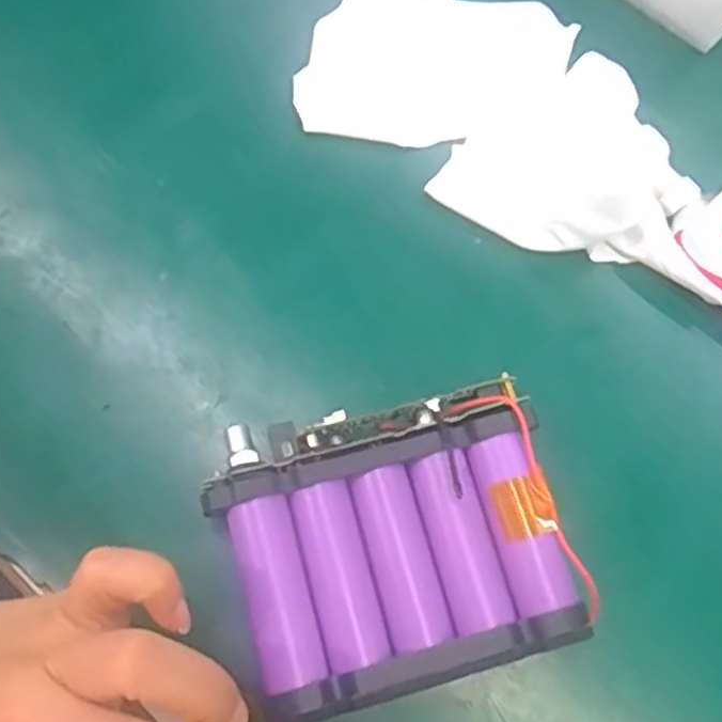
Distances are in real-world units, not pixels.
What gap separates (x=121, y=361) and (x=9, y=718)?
0.439 feet

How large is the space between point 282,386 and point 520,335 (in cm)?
10.0

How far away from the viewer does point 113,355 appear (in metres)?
0.292

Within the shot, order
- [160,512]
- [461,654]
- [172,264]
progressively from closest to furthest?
[461,654] → [160,512] → [172,264]

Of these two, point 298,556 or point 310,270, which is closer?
point 298,556

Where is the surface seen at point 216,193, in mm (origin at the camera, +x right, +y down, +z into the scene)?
(-62, -72, 318)

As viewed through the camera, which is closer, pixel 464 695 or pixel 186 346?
pixel 464 695

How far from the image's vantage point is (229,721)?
202 millimetres

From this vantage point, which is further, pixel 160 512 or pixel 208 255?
pixel 208 255

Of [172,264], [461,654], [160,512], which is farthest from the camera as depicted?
[172,264]

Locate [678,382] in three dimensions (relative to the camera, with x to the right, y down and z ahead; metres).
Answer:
(0.127, 0.009, 0.300)

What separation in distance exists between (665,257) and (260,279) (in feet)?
0.539

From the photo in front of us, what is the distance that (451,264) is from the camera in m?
0.311

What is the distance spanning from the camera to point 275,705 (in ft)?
0.752

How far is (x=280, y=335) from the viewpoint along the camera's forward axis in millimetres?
297

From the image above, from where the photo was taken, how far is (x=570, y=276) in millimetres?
311

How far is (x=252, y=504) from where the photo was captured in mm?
250

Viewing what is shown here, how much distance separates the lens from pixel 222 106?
33.4 cm

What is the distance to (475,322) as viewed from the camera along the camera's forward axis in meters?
0.305

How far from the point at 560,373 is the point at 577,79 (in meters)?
0.128

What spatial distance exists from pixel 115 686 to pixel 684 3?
342 mm

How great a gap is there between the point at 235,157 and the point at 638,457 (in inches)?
8.23

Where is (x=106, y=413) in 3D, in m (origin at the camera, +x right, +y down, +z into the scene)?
(-0.097, 0.020, 0.284)
